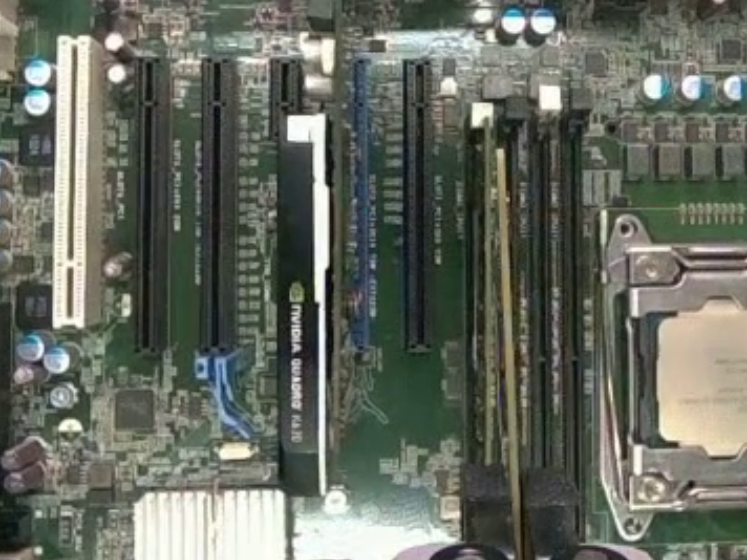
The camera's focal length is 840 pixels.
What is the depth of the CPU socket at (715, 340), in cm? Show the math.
True span: about 8.3 cm
Edges: (712, 245), (722, 509)
Span in the image = sqrt((722 - 712)^2 + (509 - 245)^2) = 264 px
Depth = focal length * true span / span in the image = 840 * 8.3 / 264 = 26.4 cm
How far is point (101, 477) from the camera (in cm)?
25.0
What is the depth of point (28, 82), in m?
0.254
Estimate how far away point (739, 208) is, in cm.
27.1
